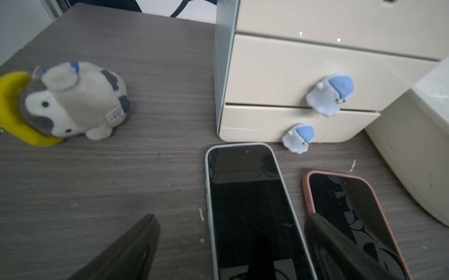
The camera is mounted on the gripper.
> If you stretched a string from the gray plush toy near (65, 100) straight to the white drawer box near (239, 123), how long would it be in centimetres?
Around 13.8 centimetres, point to point.
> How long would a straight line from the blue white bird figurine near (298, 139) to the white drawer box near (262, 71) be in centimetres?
I get 8.5 centimetres.
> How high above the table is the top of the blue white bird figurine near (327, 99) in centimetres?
It reaches 9.1 centimetres.
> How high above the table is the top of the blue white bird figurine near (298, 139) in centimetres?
It reaches 3.9 centimetres.
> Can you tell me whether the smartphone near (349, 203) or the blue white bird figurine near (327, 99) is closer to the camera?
The blue white bird figurine is closer.
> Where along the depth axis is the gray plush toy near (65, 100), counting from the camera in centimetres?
It's about 11.7 centimetres away.
